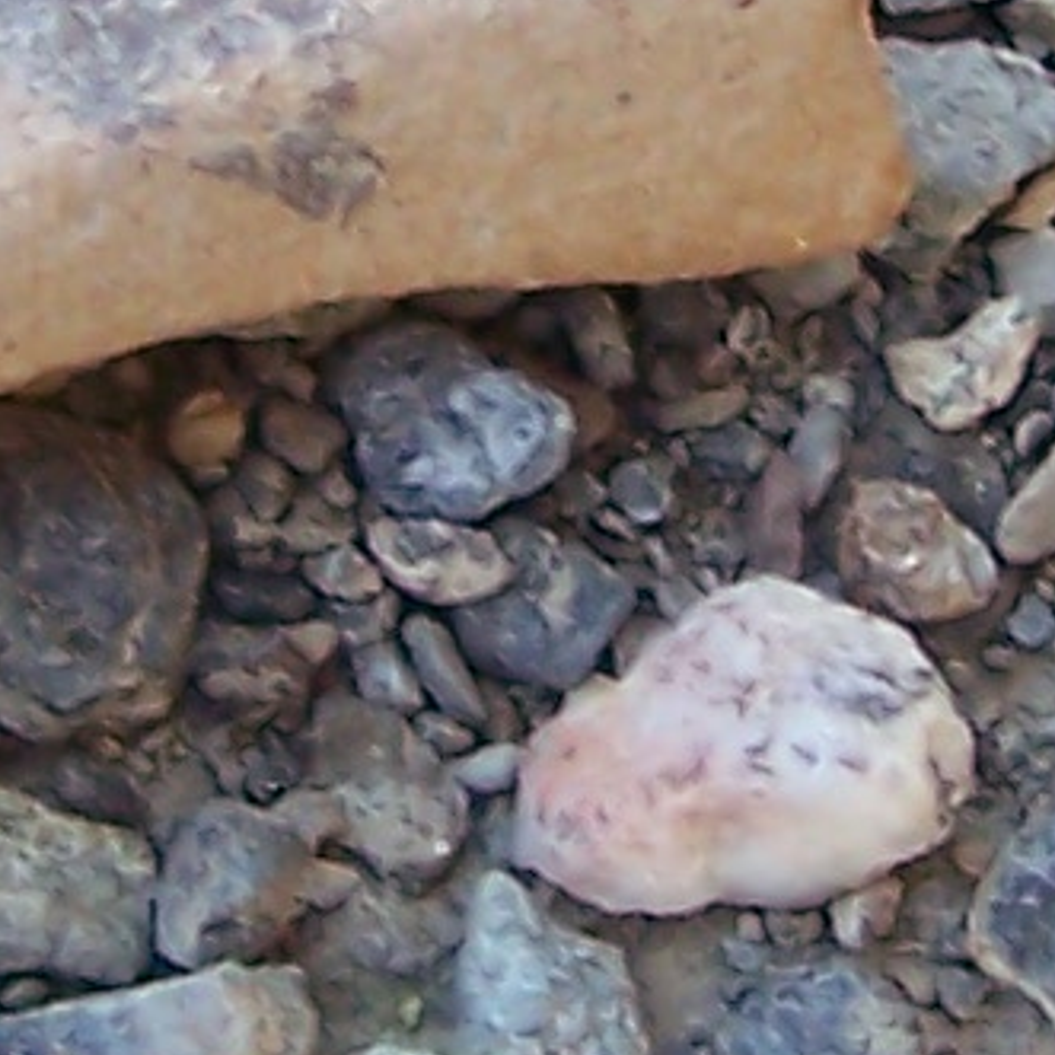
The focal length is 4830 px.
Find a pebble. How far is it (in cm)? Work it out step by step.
Location: (747, 760)
Edges: (517, 823), (954, 705)
Size in the image = √((954 − 517)² + (823 − 705)²) = 453 px
Actual size ≈ 2.0 cm
Depth = focal length × actual size ÷ size in the image = 4830 × 2.0 ÷ 453 = 21.3 cm
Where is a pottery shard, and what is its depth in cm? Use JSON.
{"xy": [100, 52], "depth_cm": 20.9}
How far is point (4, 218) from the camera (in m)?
0.209
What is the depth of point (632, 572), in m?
0.225
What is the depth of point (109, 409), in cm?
22.5
